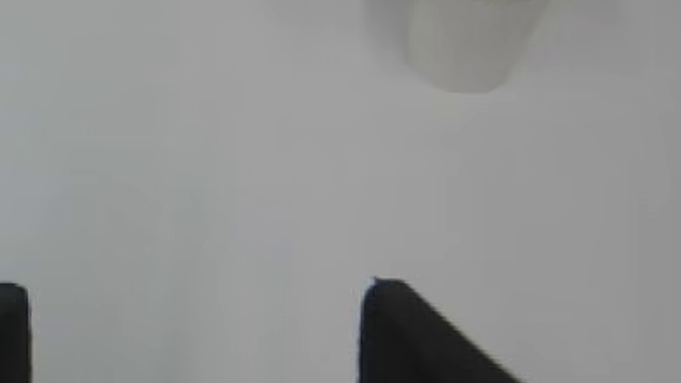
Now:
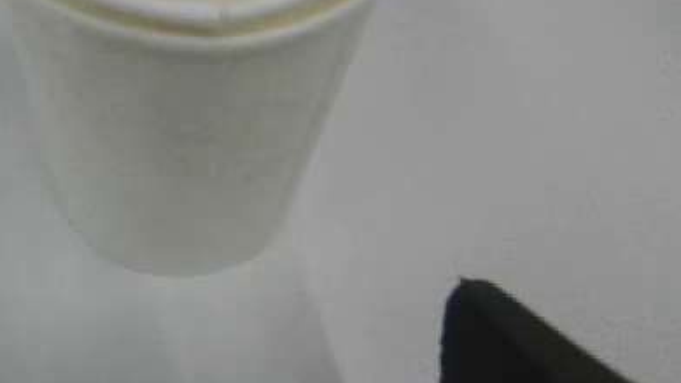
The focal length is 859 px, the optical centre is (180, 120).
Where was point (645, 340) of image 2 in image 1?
[647, 158]
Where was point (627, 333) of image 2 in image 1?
[640, 154]
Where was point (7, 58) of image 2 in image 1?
out of view
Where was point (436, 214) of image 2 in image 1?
[573, 93]
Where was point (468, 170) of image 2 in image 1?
[595, 80]
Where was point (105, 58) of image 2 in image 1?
out of view
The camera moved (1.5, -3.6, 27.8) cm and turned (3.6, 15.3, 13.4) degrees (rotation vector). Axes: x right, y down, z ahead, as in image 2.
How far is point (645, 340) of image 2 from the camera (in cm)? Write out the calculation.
Match in image 1: (647, 158)
Lens distortion: small
Corrected for the turn = (647, 158) rotated by (-3.6, -15.3, -13.4) degrees = (387, 132)
Parallax in x = 387 - 645 = -258 px
Pixels from centre = 387 - 180 = 207 px
Depth = (focal length · move right - pixels from centre · move ahead) / parallax = (859 · 1.5 - 207 · 27.8) / (-258) = (1288.5 - 5754.6) / (-258) = -4466.1 / (-258) = 17.3 cm
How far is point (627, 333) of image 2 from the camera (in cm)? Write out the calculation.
Match in image 1: (640, 154)
Lens distortion: small
Corrected for the turn = (640, 154) rotated by (-3.6, -15.3, -13.4) degrees = (380, 130)
Parallax in x = 380 - 627 = -247 px
Pixels from centre = 380 - 180 = 200 px
Depth = (focal length · move right - pixels from centre · move ahead) / parallax = (859 · 1.5 - 200 · 27.8) / (-247) = (1288.5 - 5560) / (-247) = -4271.5 / (-247) = 17.3 cm
